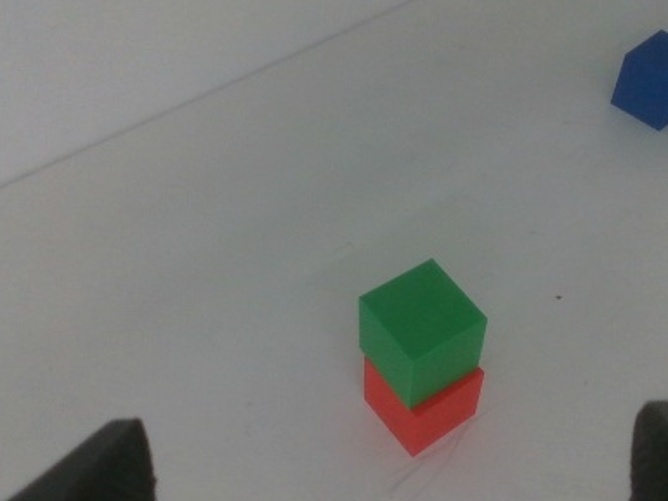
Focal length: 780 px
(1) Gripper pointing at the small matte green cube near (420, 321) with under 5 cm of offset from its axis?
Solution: No
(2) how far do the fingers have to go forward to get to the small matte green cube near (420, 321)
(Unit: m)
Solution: 0.267
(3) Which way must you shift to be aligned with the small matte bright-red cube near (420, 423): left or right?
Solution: right
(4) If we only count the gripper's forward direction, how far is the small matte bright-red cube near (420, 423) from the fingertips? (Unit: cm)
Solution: 28.2
